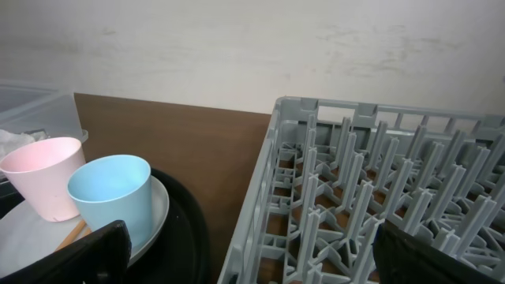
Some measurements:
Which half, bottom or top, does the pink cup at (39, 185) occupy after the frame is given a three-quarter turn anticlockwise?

top

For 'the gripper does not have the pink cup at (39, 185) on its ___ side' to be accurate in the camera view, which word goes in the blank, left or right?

right

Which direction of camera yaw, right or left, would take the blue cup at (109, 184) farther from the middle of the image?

right

